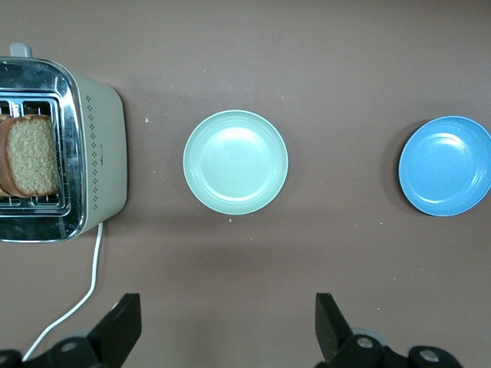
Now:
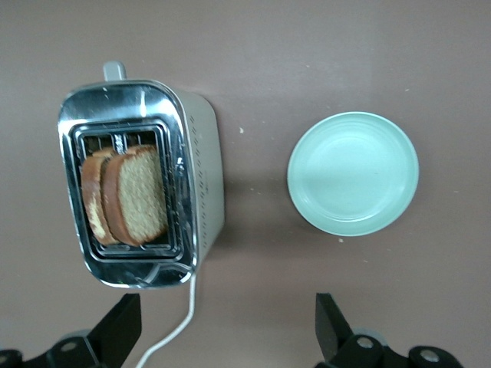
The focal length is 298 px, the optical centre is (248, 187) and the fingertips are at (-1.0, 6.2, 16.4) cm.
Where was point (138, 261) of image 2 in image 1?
[27, 217]
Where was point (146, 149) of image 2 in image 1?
[42, 118]
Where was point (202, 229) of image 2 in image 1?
[93, 193]
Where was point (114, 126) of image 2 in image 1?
[12, 95]
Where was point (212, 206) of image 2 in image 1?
[108, 178]
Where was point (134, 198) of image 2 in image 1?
[25, 155]
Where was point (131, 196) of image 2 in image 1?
[21, 153]
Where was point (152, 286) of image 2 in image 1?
[39, 240]
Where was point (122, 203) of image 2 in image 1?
[10, 157]
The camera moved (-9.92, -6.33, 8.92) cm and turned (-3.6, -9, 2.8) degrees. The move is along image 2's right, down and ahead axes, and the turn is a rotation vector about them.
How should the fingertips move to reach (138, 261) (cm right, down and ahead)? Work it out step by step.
Same point in image 1: (27, 217)
Lens distortion: small
Corrected for the turn = (27, 217) rotated by (3.6, 9, -2.8) degrees = (94, 205)
Disparity in y = 205 - 261 = -56 px
Pixels from centre = 205 - 187 = 18 px
Depth = (focal length × move down - pixels from centre × move ahead) / disparity = (298 × (-6.33) - 18 × 8.92) / (-56) = (-1886.34 - 160.56) / (-56) = -2046.9 / (-56) = 36.6 cm
Right of the camera = (x - centre x) × depth / focal length = (138 - 248) × 36.6 / 298 = -13.5 cm
Down from the camera = (y - centre y) × depth / focal length = (261 - 187) × 36.6 / 298 = 9.1 cm
From the fingertips = (right, down, depth) - fingertips = (-13.5, 9.1, 36.6) - (-1.0, 6.2, 16.4) = (-12.5, 2.9, 20.2) cm
Would closing now pinch that exact spot? no
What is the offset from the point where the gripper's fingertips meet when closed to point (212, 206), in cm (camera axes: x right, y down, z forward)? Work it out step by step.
Same point in image 1: (108, 178)
Lens distortion: small
Corrected for the turn = (108, 178) rotated by (3.6, 9, -2.8) degrees = (161, 166)
Disparity in x = 161 - 212 = -51 px
Pixels from centre = 161 - 248 = -87 px
Depth = (focal length × move right - pixels from centre × move ahead) / disparity = (298 × (-9.92) - (-87) × 8.92) / (-51) = (-2956.16 - (-776.04)) / (-51) = -2180.12 / (-51) = 42.7 cm
Right of the camera = (x - centre x) × depth / focal length = (212 - 248) × 42.7 / 298 = -5.2 cm
Down from the camera = (y - centre y) × depth / focal length = (206 - 187) × 42.7 / 298 = 2.7 cm
From the fingertips = (right, down, depth) - fingertips = (-5.2, 2.7, 42.7) - (-1.0, 6.2, 16.4) = (-4.2, -3.5, 26.3) cm
Would closing now pinch that exact spot? no
